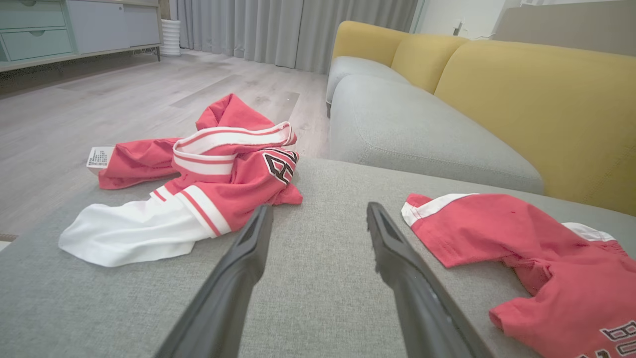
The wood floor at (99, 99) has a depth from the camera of 1.41 m.
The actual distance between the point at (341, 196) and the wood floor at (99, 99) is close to 1.82 m.
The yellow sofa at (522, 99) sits 0.84 m from the camera.
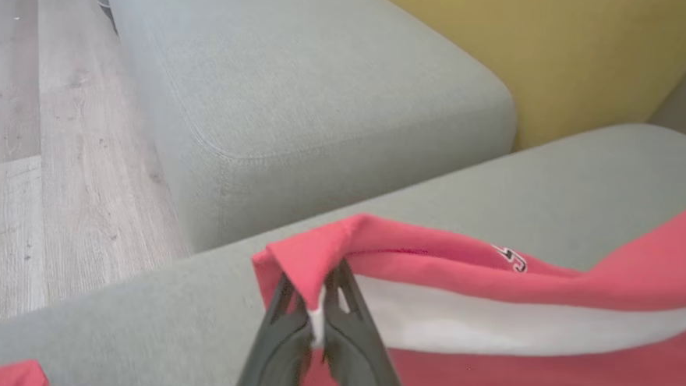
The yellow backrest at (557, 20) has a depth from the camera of 0.66 m.
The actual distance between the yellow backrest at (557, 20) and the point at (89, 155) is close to 1.04 m.
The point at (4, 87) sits 1.09 m from the camera.
